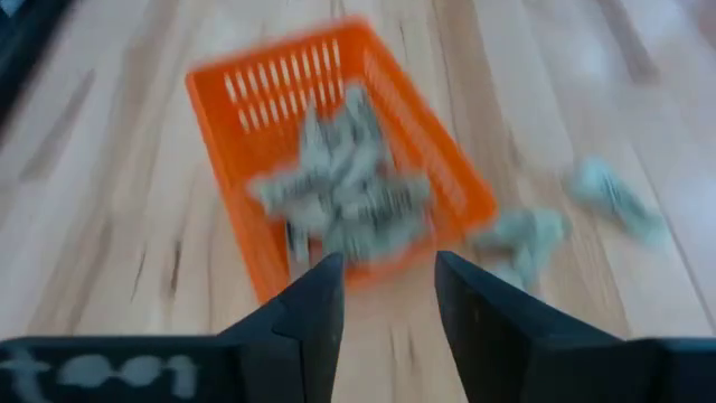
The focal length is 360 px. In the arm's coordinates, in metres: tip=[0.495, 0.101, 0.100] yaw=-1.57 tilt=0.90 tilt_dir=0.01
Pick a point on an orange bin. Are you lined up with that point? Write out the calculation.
Orange bin: pixel (252, 90)
Going straight down, the gripper lands at: (383, 337)
Error right in the picture ≈ -0.079 m
Error up in the picture ≈ 0.138 m
Picture right, in the arm's axes = (cos(yaw), sin(yaw)) = (cos(-1.57), sin(-1.57)) = (0.001, -1.000)
Picture up, in the arm's axes = (-sin(yaw), cos(yaw)) = (1.000, 0.001)
Move = error right × picture right + error up × picture up = -0.079 × (0.001, -1.000) + 0.138 × (1.000, 0.001) = (0.138, 0.079) m
Goal = tip + move = (0.495, 0.101) + (0.138, 0.079) = (0.633, 0.180) m
Length of the move = √(0.138² + 0.079²) = 0.159 m
Lined up (within 0.02 m)? 0.159 ≥ 0.02, so no
